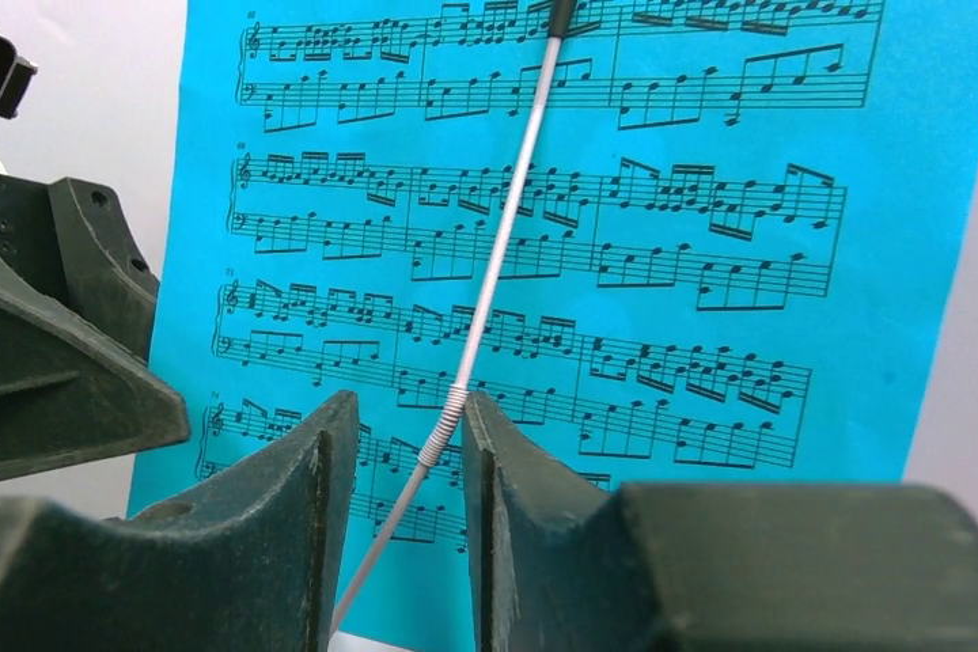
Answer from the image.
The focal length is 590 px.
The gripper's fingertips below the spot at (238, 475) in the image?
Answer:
no
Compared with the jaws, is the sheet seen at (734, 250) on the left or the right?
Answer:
right
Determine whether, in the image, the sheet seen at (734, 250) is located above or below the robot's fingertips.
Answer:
above
